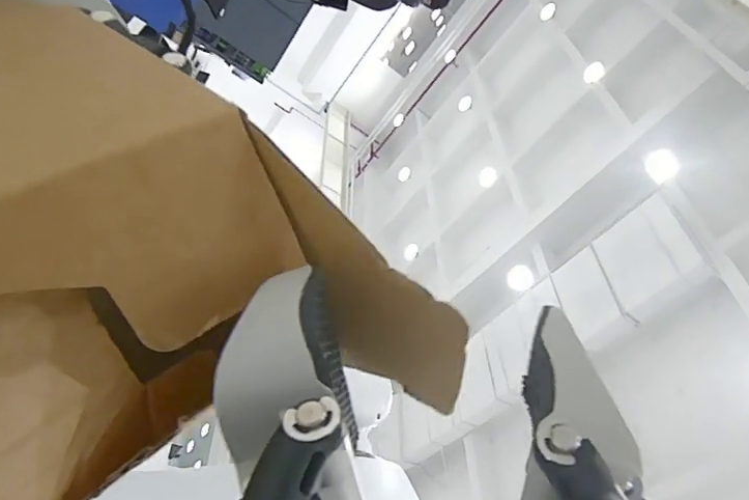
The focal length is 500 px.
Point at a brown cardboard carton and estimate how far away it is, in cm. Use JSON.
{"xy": [23, 207], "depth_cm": 7.9}
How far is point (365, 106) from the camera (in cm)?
810.1
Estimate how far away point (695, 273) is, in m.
4.532
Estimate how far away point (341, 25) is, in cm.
720.2
